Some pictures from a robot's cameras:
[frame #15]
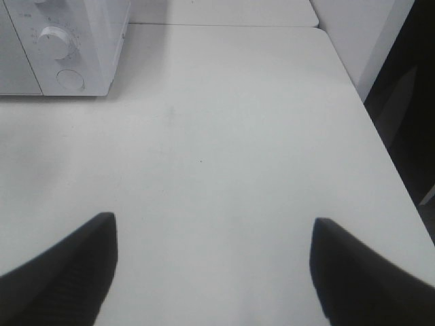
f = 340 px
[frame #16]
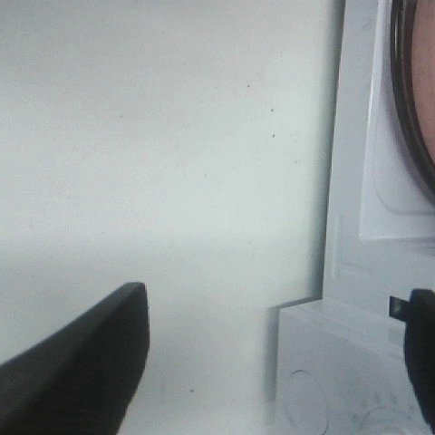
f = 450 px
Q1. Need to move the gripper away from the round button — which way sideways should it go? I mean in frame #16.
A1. left

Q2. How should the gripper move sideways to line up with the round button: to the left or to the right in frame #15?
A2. left

